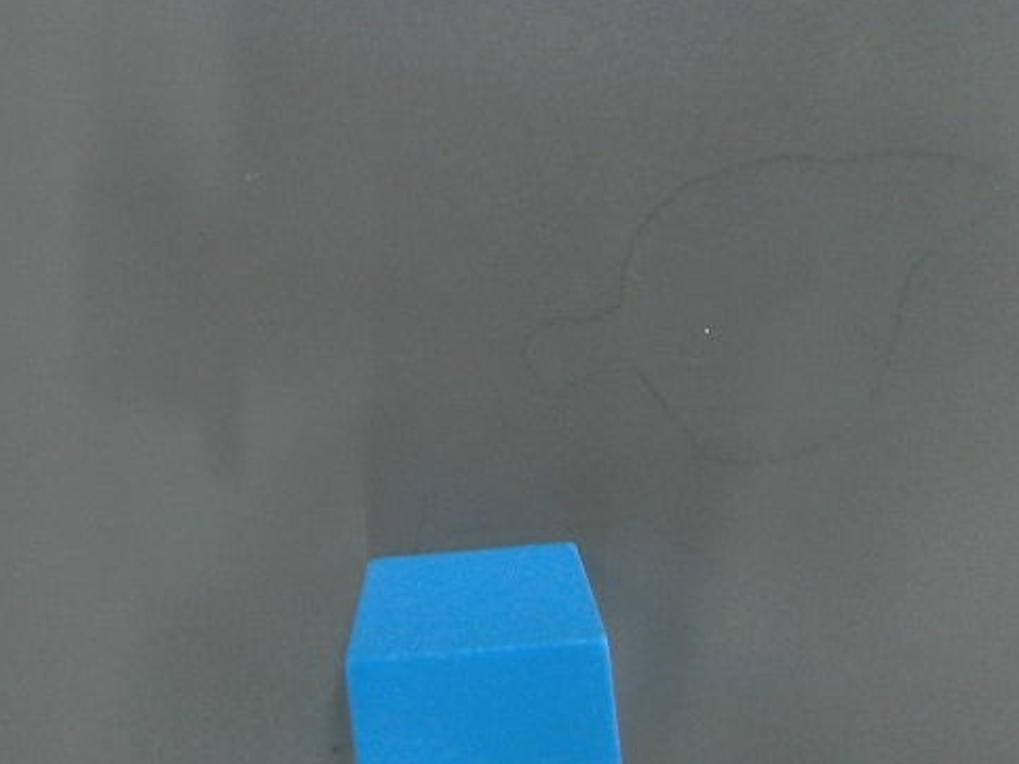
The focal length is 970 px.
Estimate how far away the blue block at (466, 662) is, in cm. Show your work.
Real size ≈ 4.7 cm
Edges: (346, 673), (609, 651)
Size in pixels = √((609 − 346)² + (673 − 651)²) = 264 px
Distance = focal length × real size ÷ size in pixels = 970 × 4.7 ÷ 264 = 17.3 cm
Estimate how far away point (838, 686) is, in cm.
22.4
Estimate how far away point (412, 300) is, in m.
0.224
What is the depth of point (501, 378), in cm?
22.4
